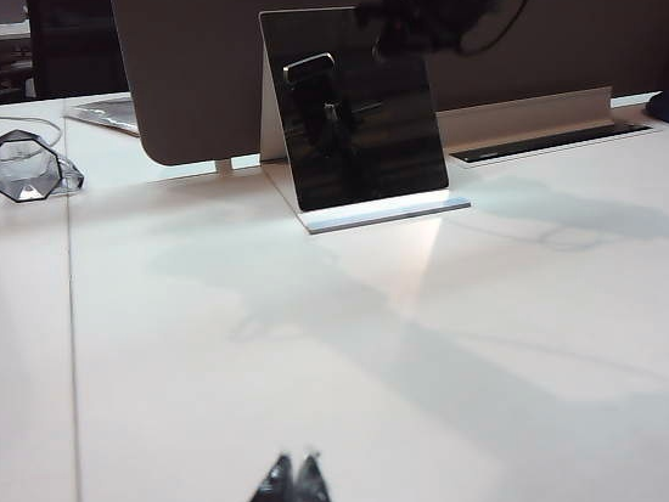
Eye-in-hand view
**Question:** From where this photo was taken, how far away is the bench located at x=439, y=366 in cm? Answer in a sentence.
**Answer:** The bench located at x=439, y=366 has a depth from the camera of 36.4 cm.

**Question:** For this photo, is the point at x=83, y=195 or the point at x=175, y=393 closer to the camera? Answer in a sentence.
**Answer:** Between the point at x=175, y=393 and the point at x=83, y=195, the nearer to the camera turns out to be the point at x=175, y=393.

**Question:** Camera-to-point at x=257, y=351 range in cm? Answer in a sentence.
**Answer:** In camera coordinates, the point at x=257, y=351 has a depth of 38.6 cm.

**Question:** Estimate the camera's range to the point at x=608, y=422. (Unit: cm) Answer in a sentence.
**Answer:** Looking through the camera, the point at x=608, y=422 is about 31.3 cm away.

